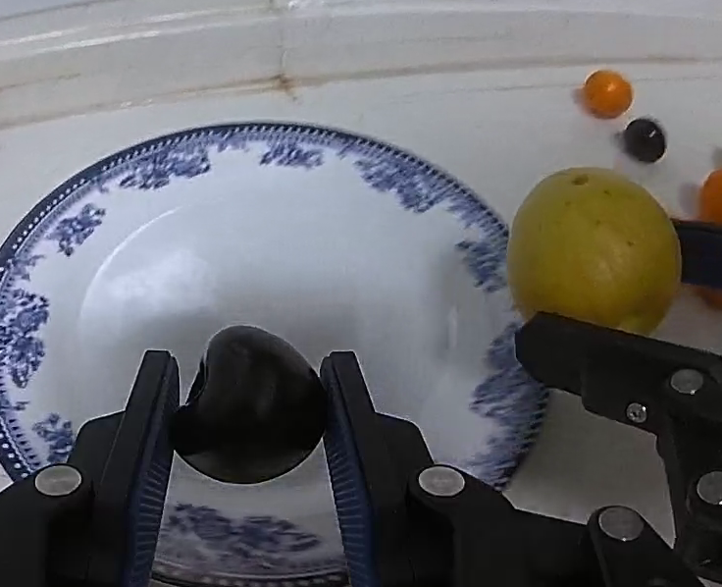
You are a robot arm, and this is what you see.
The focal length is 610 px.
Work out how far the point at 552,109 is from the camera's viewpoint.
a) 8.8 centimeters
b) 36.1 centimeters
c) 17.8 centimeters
b
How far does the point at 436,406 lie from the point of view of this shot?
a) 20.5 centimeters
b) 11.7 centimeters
a
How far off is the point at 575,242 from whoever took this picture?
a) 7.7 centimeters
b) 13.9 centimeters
b
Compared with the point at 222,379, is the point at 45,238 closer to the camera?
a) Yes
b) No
b
